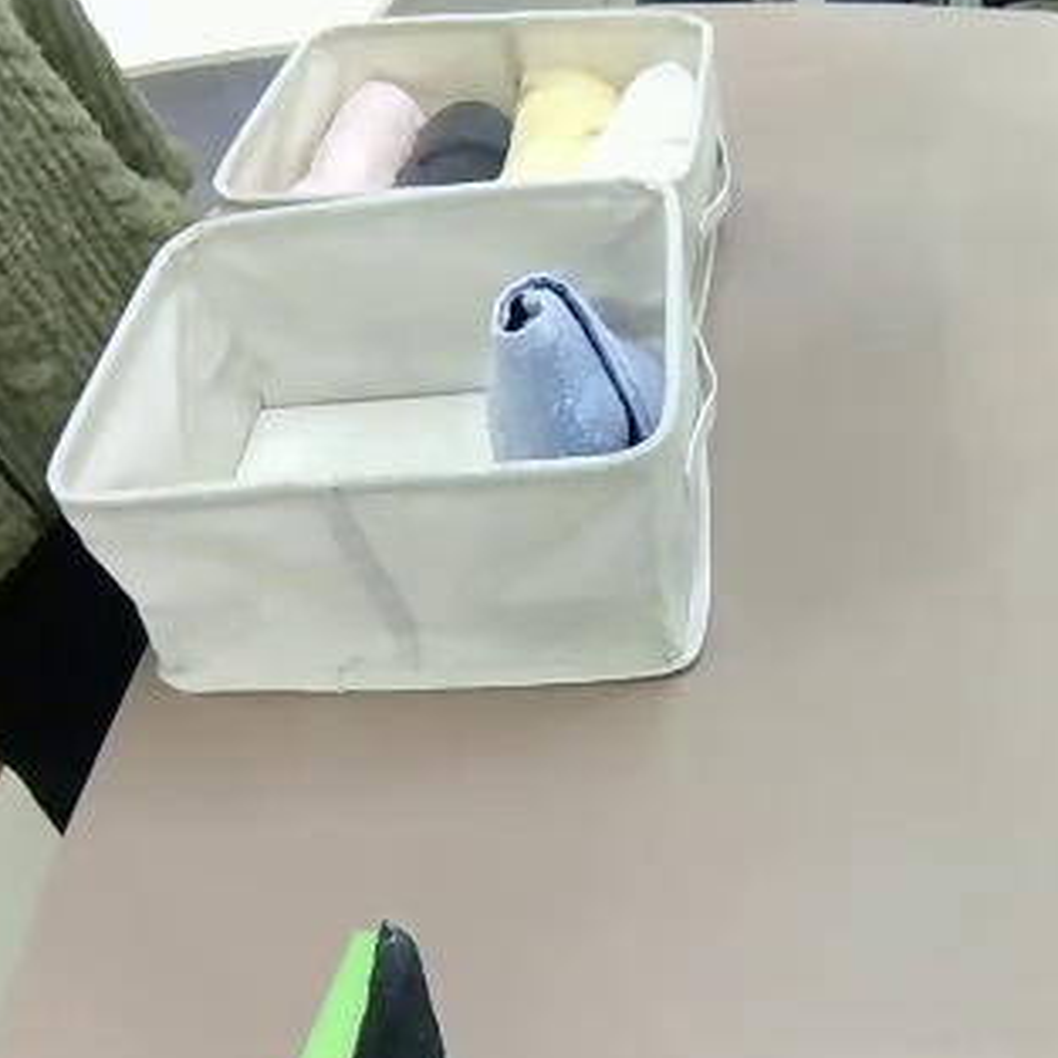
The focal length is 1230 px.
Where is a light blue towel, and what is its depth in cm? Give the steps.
Location: (572, 390)
Edges: (574, 292), (574, 454)
Size in pixels = 454 - 292 = 162 px
Physical size: about 6.6 cm
Depth = focal length * physical size / size in pixels = 1230 * 6.6 / 162 = 50.1 cm
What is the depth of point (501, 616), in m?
0.55
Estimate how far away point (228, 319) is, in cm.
68.1
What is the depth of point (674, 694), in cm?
57.3
